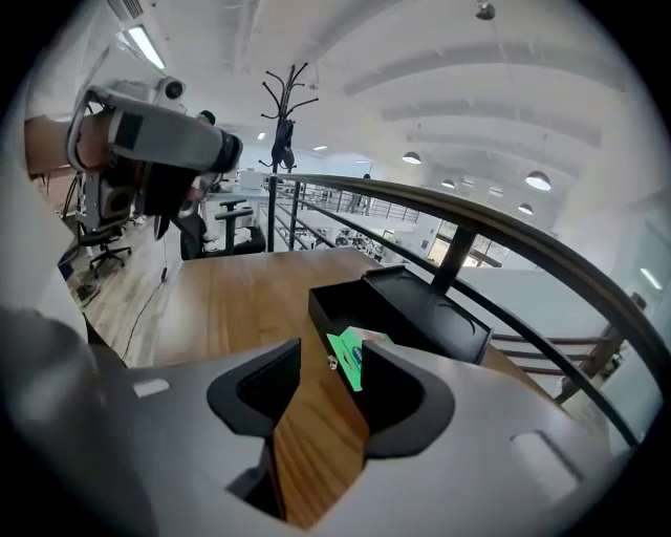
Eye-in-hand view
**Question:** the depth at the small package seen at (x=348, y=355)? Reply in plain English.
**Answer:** It's about 163 mm away.

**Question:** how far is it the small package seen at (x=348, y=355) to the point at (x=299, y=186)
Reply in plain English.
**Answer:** That's roughly 1550 mm.

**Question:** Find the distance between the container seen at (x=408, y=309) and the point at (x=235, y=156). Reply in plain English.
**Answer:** Straight line: 297 mm.

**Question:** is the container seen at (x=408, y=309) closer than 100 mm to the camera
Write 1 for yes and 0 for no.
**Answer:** 0

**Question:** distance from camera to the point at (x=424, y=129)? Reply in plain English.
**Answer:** 3496 mm or so.

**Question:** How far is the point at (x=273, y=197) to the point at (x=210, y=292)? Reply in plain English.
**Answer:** It's about 912 mm.

